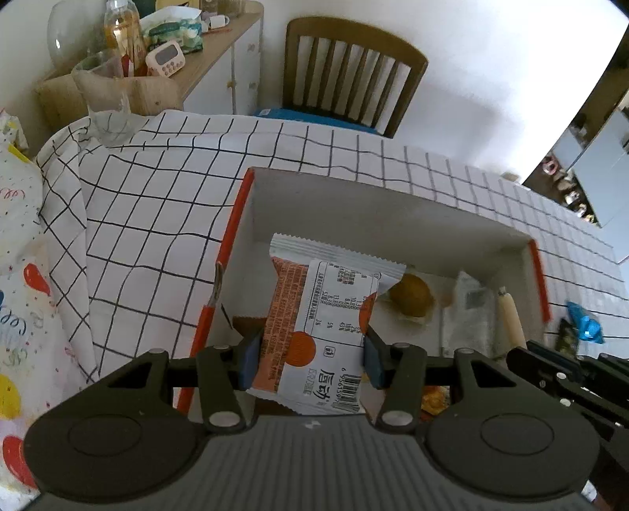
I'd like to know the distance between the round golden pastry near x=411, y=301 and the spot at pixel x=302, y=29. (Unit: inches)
Around 34.4 inches.
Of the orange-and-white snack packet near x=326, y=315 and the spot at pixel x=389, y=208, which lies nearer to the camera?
The orange-and-white snack packet near x=326, y=315 is nearer.
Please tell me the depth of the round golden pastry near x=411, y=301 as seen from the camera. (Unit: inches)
I'd say 10.5 inches.
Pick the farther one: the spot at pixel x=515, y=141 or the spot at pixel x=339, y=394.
The spot at pixel x=515, y=141 is further.
